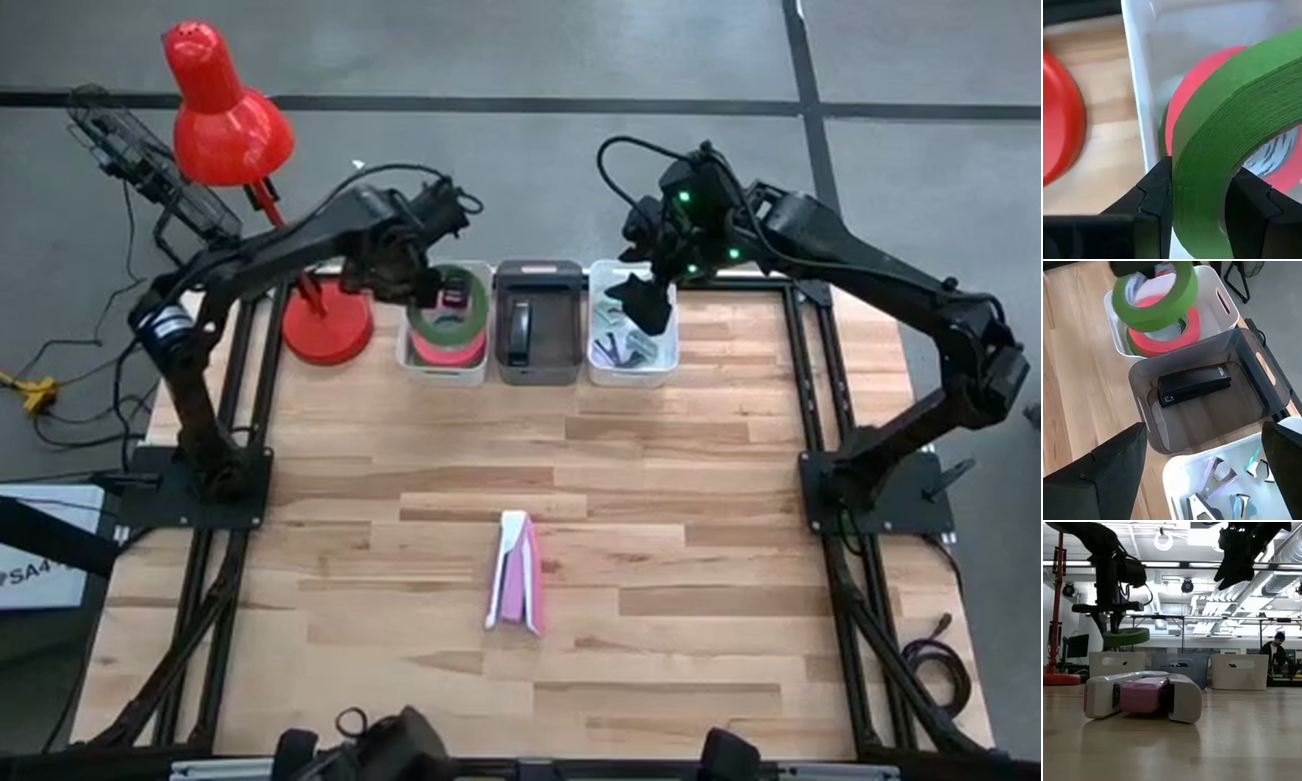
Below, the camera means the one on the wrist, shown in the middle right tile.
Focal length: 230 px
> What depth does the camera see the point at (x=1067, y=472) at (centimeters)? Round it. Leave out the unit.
6
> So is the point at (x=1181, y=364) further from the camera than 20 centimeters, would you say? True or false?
true
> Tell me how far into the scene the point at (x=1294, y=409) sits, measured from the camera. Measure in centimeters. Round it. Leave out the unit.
31
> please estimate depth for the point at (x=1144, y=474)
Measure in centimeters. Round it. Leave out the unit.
35
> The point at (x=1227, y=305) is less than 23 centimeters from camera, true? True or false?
false
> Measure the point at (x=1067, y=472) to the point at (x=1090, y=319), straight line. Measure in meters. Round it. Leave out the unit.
0.47
